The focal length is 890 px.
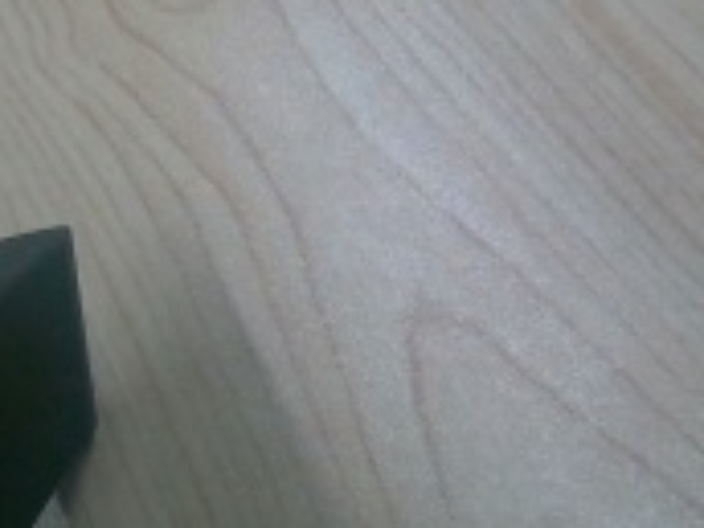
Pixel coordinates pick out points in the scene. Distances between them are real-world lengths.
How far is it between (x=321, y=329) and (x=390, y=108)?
0.027 metres

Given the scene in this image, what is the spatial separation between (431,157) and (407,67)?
13 mm

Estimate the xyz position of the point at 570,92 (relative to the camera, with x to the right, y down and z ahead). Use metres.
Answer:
(0.025, -0.020, 0.099)

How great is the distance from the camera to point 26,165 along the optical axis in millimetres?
102

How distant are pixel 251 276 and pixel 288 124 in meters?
0.019

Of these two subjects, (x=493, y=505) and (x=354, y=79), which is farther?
(x=354, y=79)

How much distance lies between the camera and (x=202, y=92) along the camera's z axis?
10.4 centimetres

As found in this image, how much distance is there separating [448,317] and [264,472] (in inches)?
0.90

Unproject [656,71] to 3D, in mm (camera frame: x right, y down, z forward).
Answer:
(35, -22, 99)

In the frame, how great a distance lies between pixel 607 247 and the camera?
0.090 metres

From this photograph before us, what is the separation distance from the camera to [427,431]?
8.4 cm

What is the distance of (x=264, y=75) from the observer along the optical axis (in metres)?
0.104

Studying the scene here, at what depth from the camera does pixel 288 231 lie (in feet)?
0.312

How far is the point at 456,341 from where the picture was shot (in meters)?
0.087

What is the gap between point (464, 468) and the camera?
82mm

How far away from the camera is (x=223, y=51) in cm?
10.6

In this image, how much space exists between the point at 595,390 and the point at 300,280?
0.103 ft

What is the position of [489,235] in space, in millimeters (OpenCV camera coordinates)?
(15, -3, 92)
